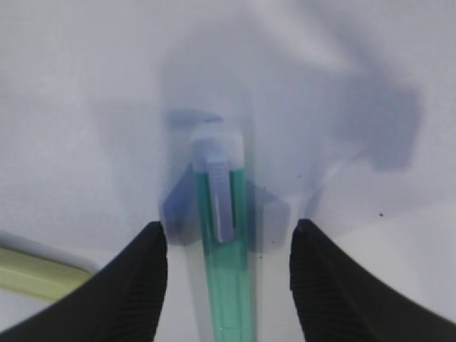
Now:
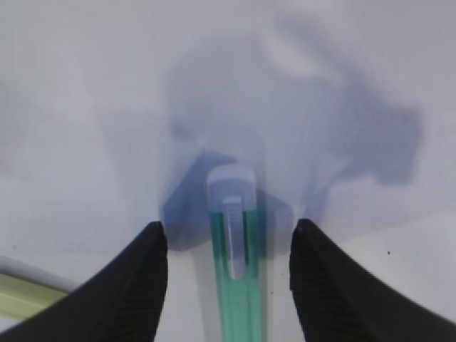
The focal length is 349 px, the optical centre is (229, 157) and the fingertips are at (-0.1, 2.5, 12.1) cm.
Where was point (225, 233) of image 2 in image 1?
[211, 196]
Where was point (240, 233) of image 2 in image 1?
[227, 194]
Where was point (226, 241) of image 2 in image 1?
[212, 206]
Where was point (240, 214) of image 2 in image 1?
[227, 174]
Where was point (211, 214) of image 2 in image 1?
[197, 176]
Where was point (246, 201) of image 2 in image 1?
[233, 161]
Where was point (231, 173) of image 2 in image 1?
[217, 130]
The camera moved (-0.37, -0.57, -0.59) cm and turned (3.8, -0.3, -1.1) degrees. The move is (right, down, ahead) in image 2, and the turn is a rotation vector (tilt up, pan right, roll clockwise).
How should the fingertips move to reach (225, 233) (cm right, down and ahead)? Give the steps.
Same point in image 1: (211, 196)
Lens distortion: small
With the camera's turn undone = (211, 196) rotated by (-3.8, 0.3, 1.1) degrees = (212, 219)
Shift in y = 219 - 233 = -14 px
Pixels from centre = 219 - 157 = 62 px
Depth = (focal length · move down - pixels from centre · move ahead) / shift = (349 · (-0.57) - 62 · (-0.59)) / (-14) = (-198.93 - (-36.58)) / (-14) = -162.35 / (-14) = 11.6 cm
Right of the camera = (x - centre x) · depth / focal length = (225 - 229) · 11.6 / 349 = -0.1 cm
Down from the camera = (y - centre y) · depth / focal length = (233 - 157) · 11.6 / 349 = 2.5 cm
From the fingertips = (right, down, depth) - fingertips = (-0.1, 2.5, 11.6) - (-0.1, 2.5, 12.1) = (0.0, 0.0, -0.5) cm
Between the fingers? yes
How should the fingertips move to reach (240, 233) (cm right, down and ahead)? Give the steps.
Same point in image 1: (227, 194)
Lens distortion: small
With the camera's turn undone = (227, 194) rotated by (-3.8, 0.3, 1.1) degrees = (228, 218)
Shift in y = 218 - 233 = -15 px
Pixels from centre = 218 - 157 = 61 px
Depth = (focal length · move down - pixels from centre · move ahead) / shift = (349 · (-0.57) - 61 · (-0.59)) / (-15) = (-198.93 - (-35.99)) / (-15) = -162.94 / (-15) = 10.9 cm
Right of the camera = (x - centre x) · depth / focal length = (240 - 229) · 10.9 / 349 = 0.3 cm
Down from the camera = (y - centre y) · depth / focal length = (233 - 157) · 10.9 / 349 = 2.4 cm
From the fingertips = (right, down, depth) - fingertips = (0.3, 2.4, 10.9) - (-0.1, 2.5, 12.1) = (0.4, -0.1, -1.2) cm
Between the fingers? yes
